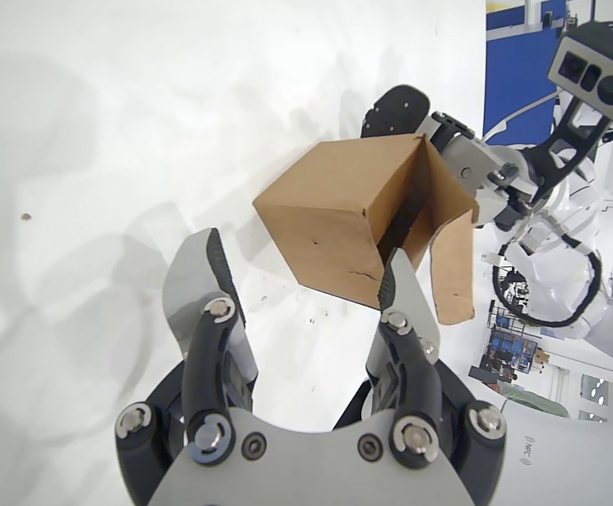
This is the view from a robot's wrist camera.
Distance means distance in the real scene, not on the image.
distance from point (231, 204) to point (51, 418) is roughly 131 mm
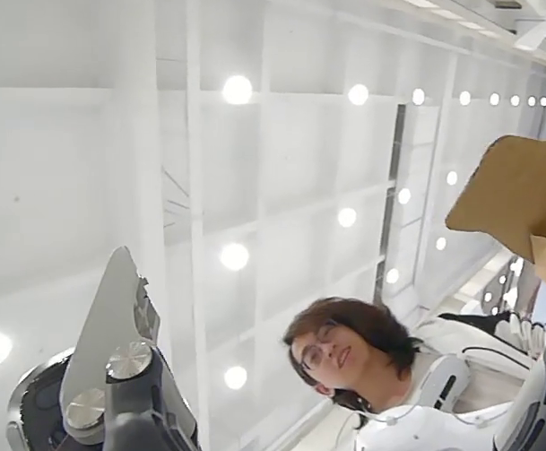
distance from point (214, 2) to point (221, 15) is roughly 137 mm
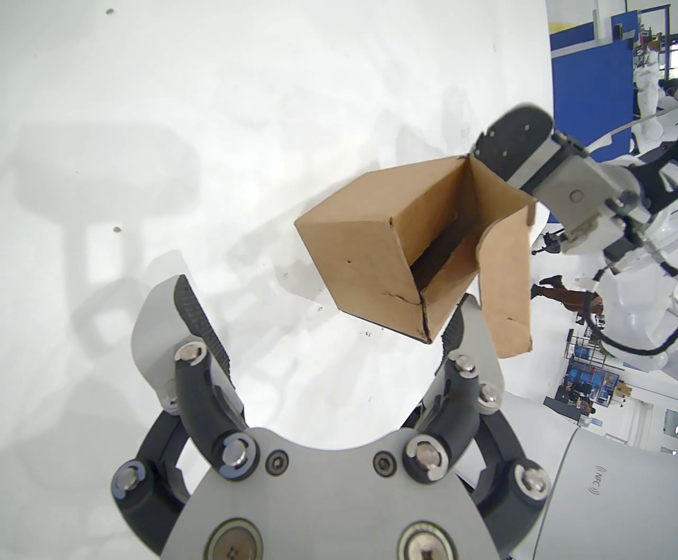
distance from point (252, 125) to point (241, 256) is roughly 74 mm
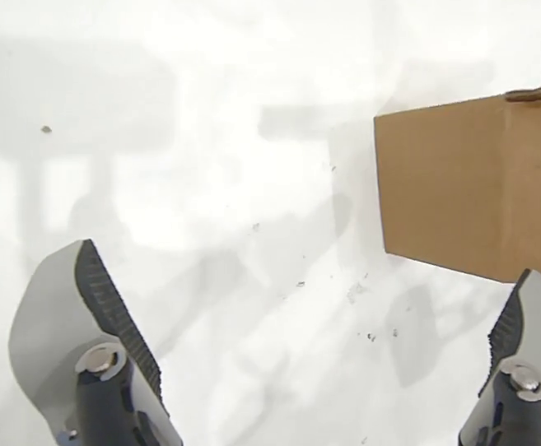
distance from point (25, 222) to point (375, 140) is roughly 169 mm
